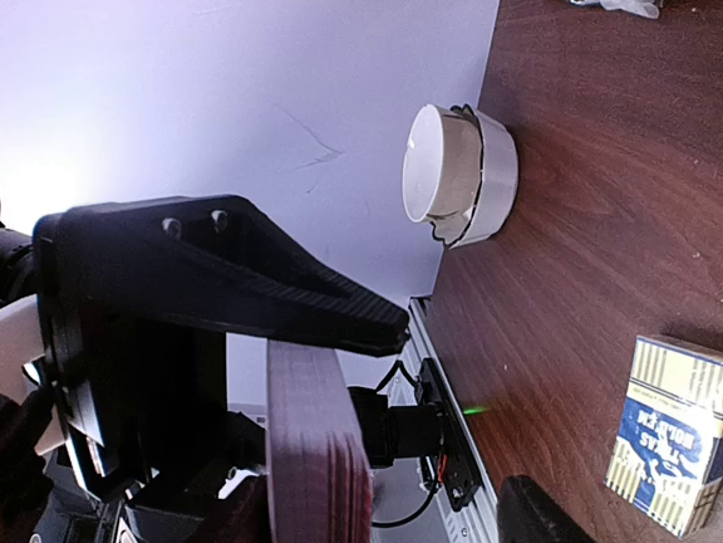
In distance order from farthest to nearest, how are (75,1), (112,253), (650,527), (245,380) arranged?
(245,380)
(75,1)
(650,527)
(112,253)

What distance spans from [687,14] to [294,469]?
0.28 metres

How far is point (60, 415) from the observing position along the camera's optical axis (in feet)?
0.35

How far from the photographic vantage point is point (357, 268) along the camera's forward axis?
23.74 inches

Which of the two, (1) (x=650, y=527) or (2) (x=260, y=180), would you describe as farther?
(2) (x=260, y=180)

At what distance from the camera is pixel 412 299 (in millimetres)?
635

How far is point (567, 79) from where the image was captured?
0.924 feet

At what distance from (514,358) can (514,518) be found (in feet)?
0.97

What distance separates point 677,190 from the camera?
0.606ft

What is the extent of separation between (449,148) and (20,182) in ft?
1.90

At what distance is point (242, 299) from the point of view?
91mm

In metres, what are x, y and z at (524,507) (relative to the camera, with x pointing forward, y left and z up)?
(0.072, -0.032, -0.048)

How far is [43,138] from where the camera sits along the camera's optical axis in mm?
446

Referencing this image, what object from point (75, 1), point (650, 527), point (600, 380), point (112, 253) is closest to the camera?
point (112, 253)

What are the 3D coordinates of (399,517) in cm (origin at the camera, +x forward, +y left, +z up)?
(61.6, -5.9, -40.1)

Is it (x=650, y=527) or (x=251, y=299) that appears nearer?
(x=251, y=299)

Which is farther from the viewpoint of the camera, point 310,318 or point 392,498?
point 392,498

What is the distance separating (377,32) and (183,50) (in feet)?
0.75

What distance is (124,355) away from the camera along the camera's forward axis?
0.11 meters

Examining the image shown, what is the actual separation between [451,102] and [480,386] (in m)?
0.34

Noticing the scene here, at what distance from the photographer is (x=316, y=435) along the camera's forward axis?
0.216 ft

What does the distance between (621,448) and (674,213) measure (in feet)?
0.43

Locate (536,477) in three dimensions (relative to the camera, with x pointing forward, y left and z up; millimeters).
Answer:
(294, -138, -165)
